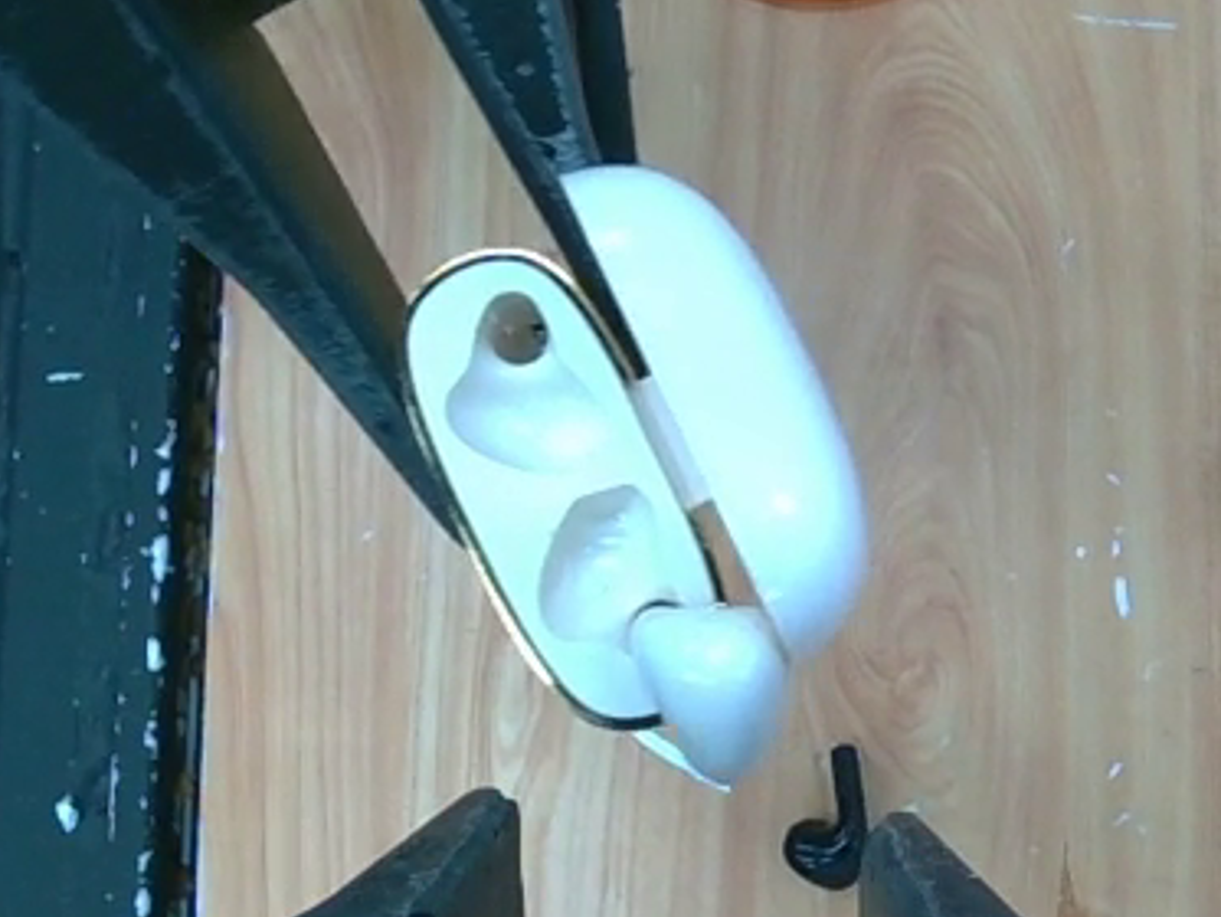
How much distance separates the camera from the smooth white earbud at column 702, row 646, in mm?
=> 134 millimeters
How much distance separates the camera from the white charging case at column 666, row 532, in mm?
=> 147 millimeters
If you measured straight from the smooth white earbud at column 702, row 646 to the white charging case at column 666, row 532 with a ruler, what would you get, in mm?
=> 18 millimeters
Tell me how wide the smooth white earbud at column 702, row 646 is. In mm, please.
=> 13 millimeters
